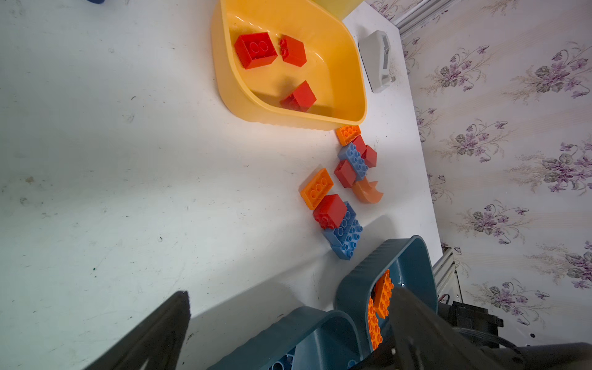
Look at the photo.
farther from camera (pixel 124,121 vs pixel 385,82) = Pixel 385,82
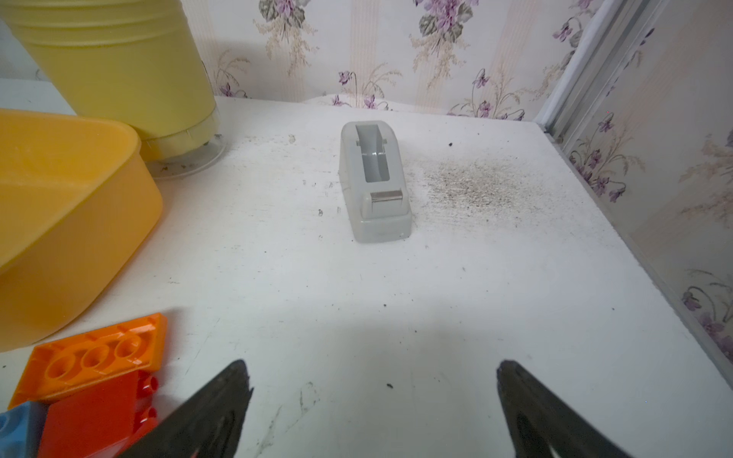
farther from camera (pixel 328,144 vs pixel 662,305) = Pixel 328,144
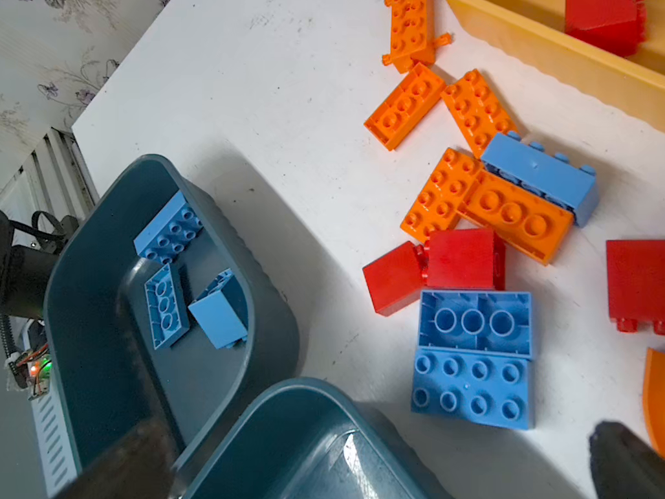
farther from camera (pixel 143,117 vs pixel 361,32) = Pixel 143,117
